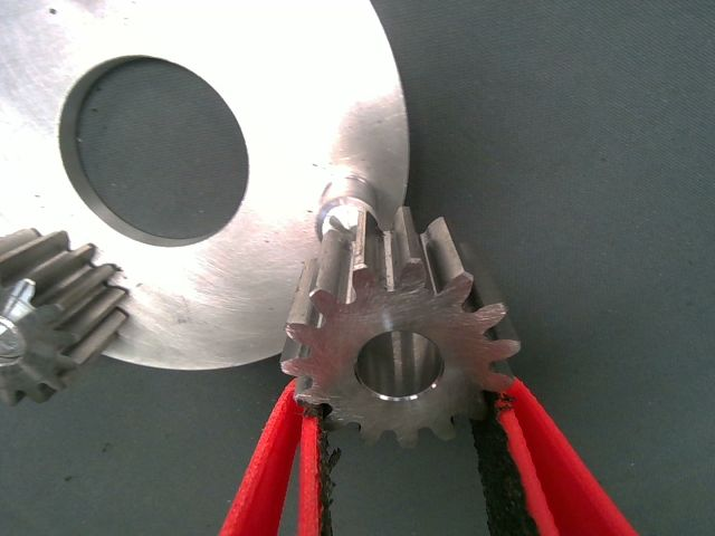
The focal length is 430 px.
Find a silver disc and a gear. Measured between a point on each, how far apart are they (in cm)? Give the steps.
Silver disc: pixel (316, 103), depth ≈ 11.1 cm
Gear: pixel (406, 369), depth ≈ 8.2 cm
Gap in the image plane ≈ 6.6 cm
Depth gap = 11.1 - 8.2 = 2.9 cm
Total distance = √(gap in the image plane² + depth gap²) = √(6.6² + 2.9²) = 7.2 cm
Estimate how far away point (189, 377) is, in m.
0.151
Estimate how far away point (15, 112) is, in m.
0.110
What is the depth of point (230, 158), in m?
0.122
